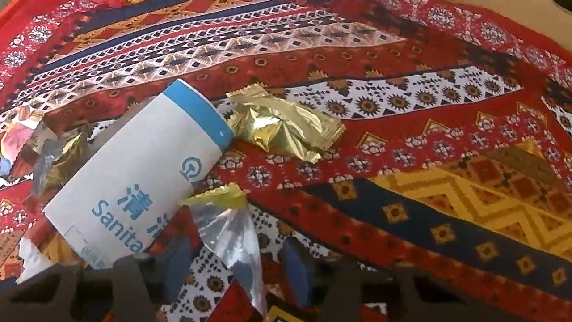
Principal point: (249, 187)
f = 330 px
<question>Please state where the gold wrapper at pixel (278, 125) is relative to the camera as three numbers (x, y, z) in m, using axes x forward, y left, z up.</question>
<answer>(0.190, -0.022, 0.021)</answer>
